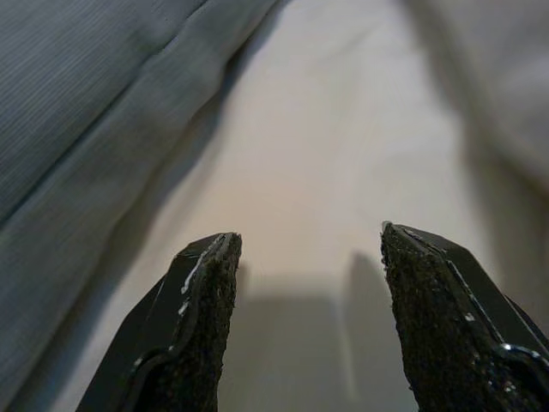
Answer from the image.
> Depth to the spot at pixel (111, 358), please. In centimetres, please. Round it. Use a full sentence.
The spot at pixel (111, 358) lies at roughly 6 centimetres from the camera.
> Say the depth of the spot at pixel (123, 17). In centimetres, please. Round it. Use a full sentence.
The spot at pixel (123, 17) has a depth from the camera of 11 centimetres.
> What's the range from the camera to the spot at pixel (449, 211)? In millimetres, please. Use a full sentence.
From the lens, the spot at pixel (449, 211) is about 138 millimetres away.
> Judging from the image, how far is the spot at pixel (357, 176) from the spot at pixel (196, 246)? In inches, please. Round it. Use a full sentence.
The actual distance between the spot at pixel (357, 176) and the spot at pixel (196, 246) is close to 4 inches.
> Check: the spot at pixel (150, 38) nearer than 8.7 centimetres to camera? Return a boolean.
False
